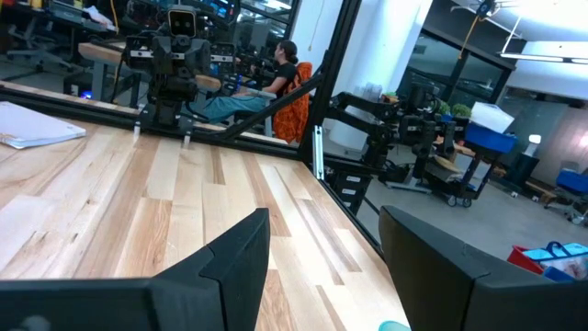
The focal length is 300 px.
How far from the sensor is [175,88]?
0.664 m

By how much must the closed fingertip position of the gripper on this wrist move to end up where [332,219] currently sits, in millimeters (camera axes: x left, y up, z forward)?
(-56, -76, 450)

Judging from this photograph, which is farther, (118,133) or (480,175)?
(480,175)

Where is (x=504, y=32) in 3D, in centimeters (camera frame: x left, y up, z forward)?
(-308.9, 202.0, 437.2)

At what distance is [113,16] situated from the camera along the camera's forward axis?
11.487 feet

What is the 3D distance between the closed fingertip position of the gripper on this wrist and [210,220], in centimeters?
35.9

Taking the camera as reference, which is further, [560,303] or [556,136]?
[556,136]

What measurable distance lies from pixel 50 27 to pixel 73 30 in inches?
12.75

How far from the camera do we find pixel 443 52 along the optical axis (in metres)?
4.260

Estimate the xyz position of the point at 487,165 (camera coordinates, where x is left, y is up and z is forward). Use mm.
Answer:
(-2166, 30, 3358)

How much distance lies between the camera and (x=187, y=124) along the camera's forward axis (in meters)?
0.728

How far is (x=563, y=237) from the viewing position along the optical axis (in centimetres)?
341.5

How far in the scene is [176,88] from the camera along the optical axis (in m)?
0.664

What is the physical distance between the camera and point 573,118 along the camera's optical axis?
3.998 meters

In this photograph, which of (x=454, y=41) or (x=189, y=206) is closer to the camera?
(x=189, y=206)

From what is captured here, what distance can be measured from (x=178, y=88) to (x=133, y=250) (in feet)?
1.433

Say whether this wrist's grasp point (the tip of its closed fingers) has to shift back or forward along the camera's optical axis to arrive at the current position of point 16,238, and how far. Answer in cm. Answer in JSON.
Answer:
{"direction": "forward", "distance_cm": 19.1}

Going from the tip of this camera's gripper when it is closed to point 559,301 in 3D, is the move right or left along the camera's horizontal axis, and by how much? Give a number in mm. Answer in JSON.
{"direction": "right", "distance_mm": 27}

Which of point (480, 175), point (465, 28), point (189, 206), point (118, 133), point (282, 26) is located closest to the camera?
point (189, 206)

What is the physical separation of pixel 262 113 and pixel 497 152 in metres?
3.353

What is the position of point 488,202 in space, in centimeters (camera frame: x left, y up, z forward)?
(-252.4, -45.0, 389.2)

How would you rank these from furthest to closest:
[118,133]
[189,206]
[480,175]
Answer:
1. [480,175]
2. [118,133]
3. [189,206]

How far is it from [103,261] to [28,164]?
0.248m

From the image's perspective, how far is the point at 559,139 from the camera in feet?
13.435

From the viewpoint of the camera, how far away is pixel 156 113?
689 mm

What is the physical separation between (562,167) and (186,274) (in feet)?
17.810

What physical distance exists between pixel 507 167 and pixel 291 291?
511.3 cm
